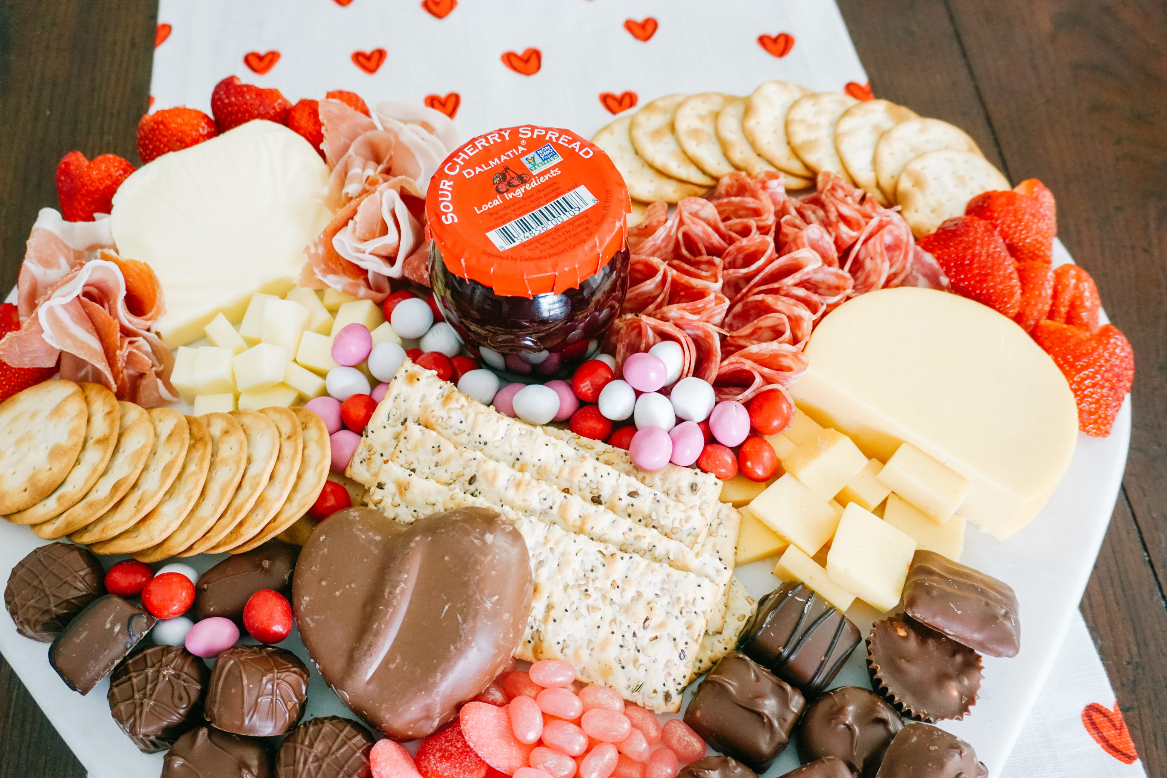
**Question:** Between the white cheese wedge at <947, 397> and the milk chocolate heart, which is nearer the lens?
Options: the white cheese wedge | the milk chocolate heart
**Answer:** the milk chocolate heart

**Question:** Do you know how wide the white cheese slice at <222, 223> is?
Options: 118 mm | 80 mm | 174 mm
**Answer:** 80 mm

**Question:** Width of the milk chocolate heart please.
Options: 74 mm | 119 mm | 46 mm
**Answer:** 74 mm

**Question:** What's the physical length of the fresh strawberry at <1091, 370>?
Options: 104 mm | 66 mm | 41 mm
**Answer:** 41 mm

**Question:** Check whether the width of the jar of sour cherry spread at <529, 246> is under 50 mm.
Options: No | Yes
**Answer:** No

**Question:** checking depth order, the fresh strawberry at <1091, 370> or the jar of sour cherry spread at <529, 246> nearer the camera?
Options: the jar of sour cherry spread | the fresh strawberry
**Answer:** the jar of sour cherry spread

